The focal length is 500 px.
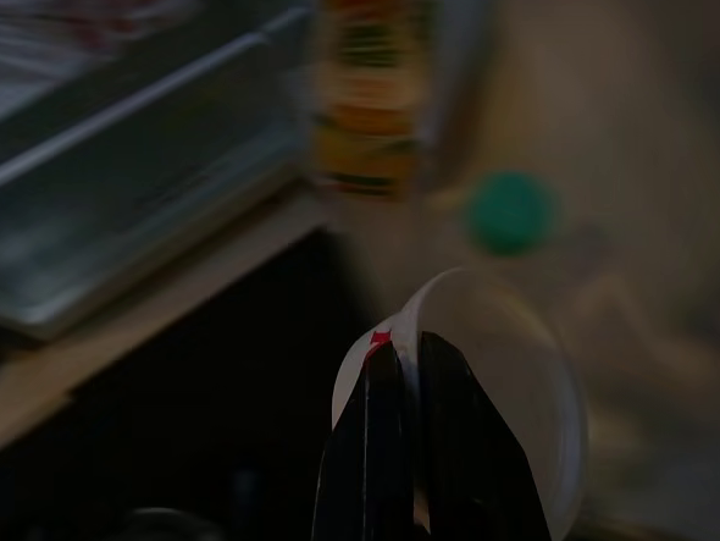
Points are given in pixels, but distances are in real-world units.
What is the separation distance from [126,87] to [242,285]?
1.009 feet

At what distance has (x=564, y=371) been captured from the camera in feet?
0.505

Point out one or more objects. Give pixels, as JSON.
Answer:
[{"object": "white cup", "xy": [511, 384]}]

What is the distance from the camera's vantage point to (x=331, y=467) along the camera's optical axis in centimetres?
7.3

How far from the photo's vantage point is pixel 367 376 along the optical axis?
0.089m

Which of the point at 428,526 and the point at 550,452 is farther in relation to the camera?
the point at 550,452

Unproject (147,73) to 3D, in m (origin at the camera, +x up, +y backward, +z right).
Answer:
(0.189, -0.471, -0.205)

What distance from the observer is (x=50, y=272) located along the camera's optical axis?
0.613 meters

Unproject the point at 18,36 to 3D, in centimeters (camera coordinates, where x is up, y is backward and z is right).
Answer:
(19.1, -40.0, -27.7)

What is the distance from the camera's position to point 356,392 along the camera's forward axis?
8.6cm

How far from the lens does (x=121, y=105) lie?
18.50 inches

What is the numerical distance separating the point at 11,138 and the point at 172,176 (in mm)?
182

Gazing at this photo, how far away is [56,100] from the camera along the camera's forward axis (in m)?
0.438

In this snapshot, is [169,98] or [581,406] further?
[169,98]

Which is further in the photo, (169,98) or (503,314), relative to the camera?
(169,98)

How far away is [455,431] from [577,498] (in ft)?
0.281

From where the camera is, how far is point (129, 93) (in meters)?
0.469

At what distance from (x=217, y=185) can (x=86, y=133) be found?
0.196 meters
